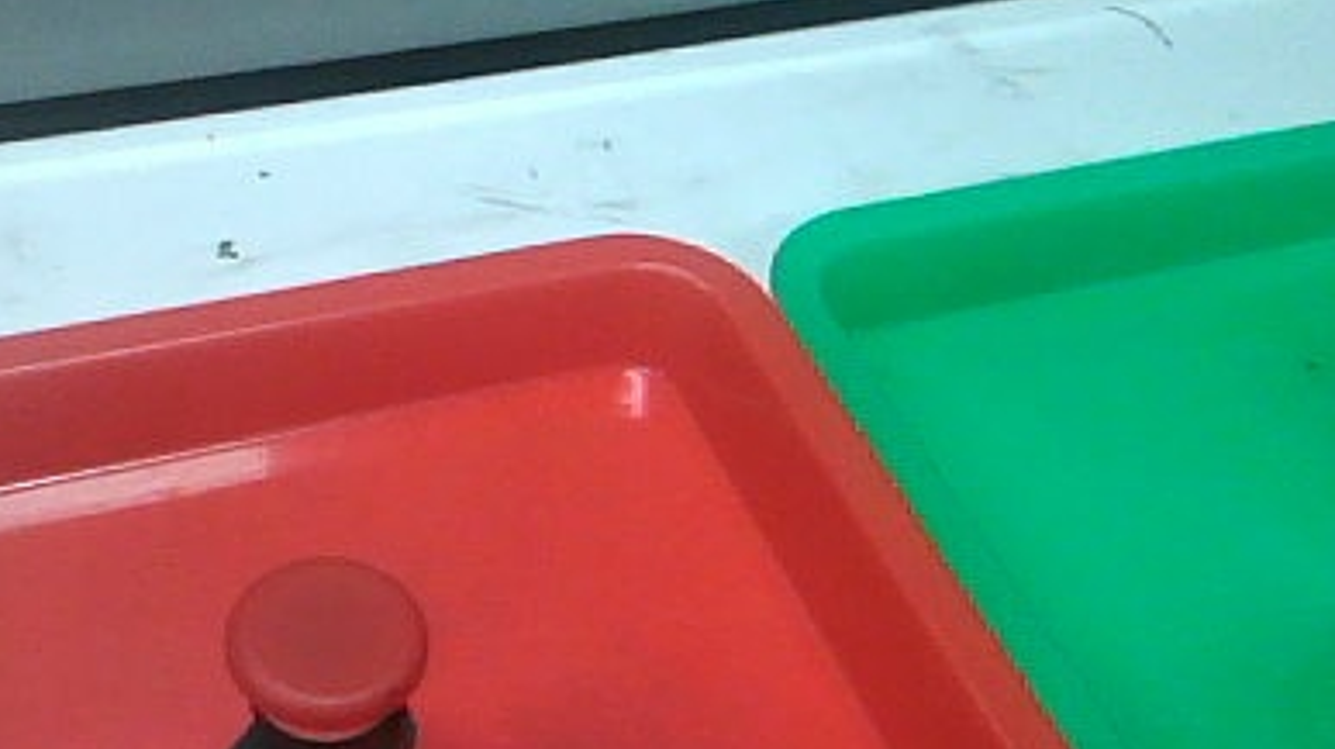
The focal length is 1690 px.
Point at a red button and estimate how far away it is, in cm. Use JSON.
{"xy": [325, 636], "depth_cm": 31.7}
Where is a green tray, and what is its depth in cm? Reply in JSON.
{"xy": [1167, 391], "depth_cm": 49.3}
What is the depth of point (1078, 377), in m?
0.493
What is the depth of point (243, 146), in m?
0.522
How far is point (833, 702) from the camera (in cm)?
40.9
